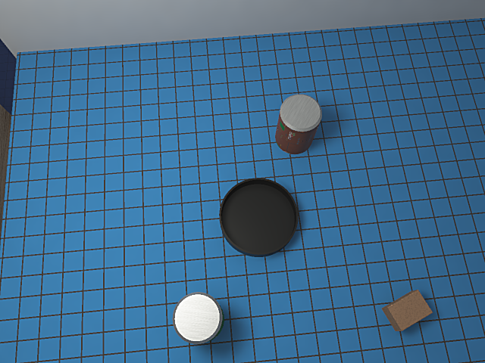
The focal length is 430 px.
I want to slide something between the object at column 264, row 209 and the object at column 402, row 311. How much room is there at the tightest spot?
19 cm

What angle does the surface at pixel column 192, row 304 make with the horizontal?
0 deg

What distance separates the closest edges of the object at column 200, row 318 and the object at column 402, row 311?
27 cm

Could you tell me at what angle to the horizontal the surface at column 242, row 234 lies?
0 deg

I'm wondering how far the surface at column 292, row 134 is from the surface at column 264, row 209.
15 cm

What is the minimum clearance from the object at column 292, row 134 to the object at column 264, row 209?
7 cm

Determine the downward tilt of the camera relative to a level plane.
71 deg

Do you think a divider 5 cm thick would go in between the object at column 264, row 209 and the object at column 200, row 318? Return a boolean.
true

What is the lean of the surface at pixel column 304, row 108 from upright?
90 deg

